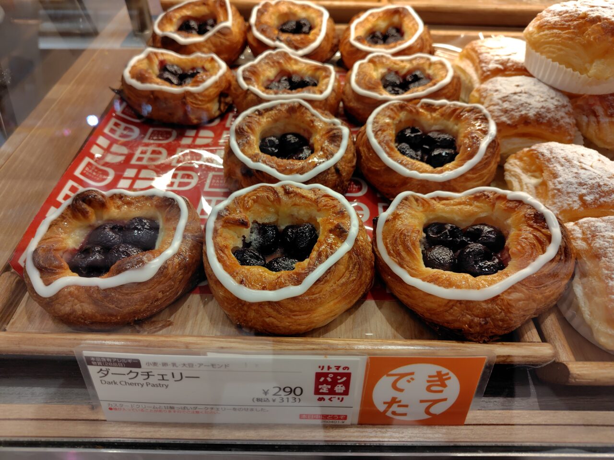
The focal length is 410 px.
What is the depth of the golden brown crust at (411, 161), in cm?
29.6
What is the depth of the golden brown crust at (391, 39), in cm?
40.6
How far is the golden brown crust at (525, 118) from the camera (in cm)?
31.2
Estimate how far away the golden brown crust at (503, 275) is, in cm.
23.3
